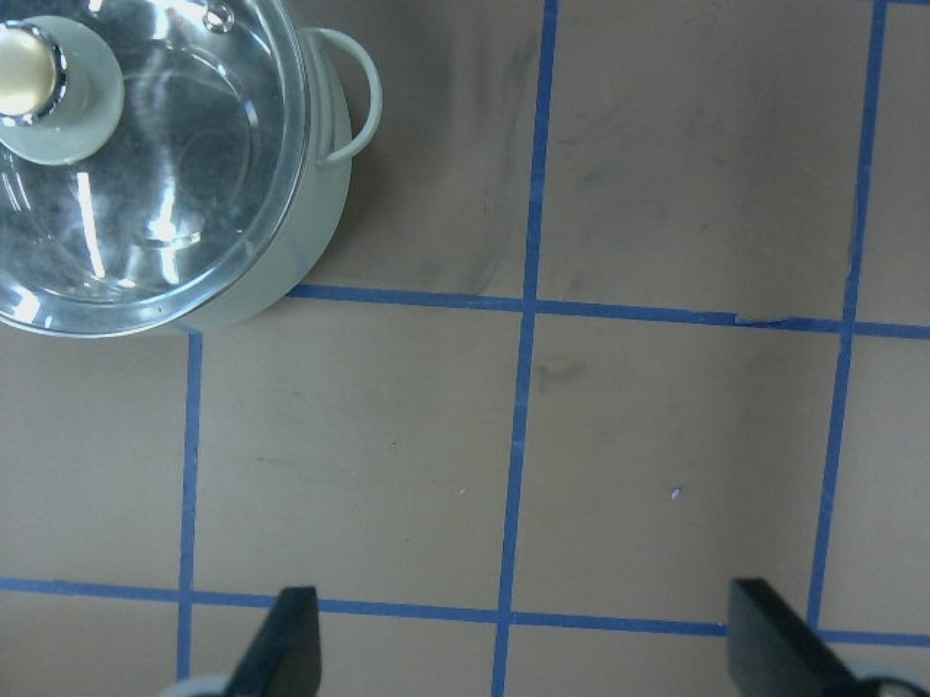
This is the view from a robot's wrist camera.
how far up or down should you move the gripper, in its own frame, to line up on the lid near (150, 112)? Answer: It's 6.8 in up in the gripper's frame.
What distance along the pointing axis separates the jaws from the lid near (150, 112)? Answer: Estimated 9.6 in.
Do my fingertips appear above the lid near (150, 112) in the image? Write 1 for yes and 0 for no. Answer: 0.
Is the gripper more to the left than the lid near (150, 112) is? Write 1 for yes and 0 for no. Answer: 0
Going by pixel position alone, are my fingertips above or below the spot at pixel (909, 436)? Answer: The fingertips appear below the spot at pixel (909, 436) in the picture.
